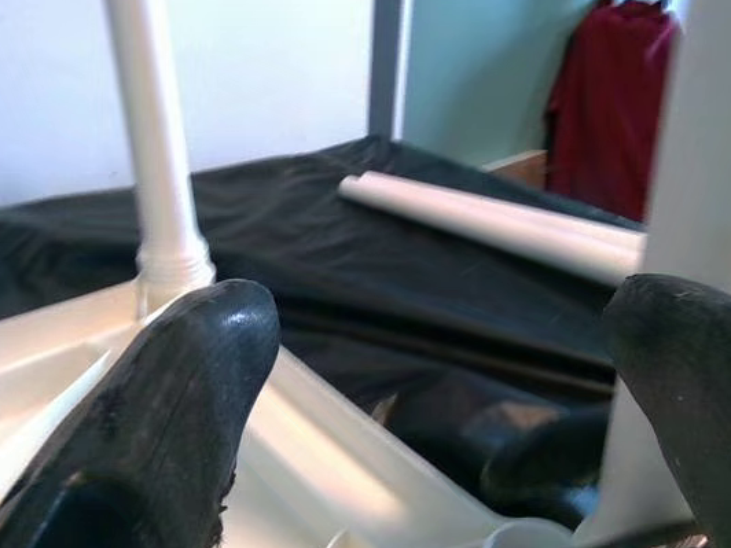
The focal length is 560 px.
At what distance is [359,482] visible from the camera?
31.9cm

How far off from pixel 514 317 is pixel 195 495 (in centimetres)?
46.1

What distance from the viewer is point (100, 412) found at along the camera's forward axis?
65 mm

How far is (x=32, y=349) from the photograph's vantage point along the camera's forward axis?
1.188ft

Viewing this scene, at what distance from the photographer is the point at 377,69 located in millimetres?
925

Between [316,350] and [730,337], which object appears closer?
[730,337]

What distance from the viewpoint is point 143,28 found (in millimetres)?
296

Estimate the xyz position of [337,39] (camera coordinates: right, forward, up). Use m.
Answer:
(-0.041, 0.847, 0.354)

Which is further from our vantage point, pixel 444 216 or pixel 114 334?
pixel 444 216

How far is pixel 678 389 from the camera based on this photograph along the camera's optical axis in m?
0.076

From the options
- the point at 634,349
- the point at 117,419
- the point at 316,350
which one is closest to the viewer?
the point at 117,419

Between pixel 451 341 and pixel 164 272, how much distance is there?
0.244 m

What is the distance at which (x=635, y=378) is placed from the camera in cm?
8.9

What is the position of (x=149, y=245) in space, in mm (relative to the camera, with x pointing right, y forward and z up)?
(-129, 344, 17)

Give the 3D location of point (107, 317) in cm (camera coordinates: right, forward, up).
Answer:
(-17.6, 39.3, -3.0)

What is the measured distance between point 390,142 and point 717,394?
0.904 metres

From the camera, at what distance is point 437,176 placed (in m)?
0.814

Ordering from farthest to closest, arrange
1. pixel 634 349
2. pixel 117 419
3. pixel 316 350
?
pixel 316 350
pixel 634 349
pixel 117 419

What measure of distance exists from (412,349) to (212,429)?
407mm

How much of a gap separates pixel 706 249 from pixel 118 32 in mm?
291

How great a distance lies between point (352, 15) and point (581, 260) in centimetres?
53.5

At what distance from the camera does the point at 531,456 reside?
180 mm

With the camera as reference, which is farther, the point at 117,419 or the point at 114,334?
the point at 114,334
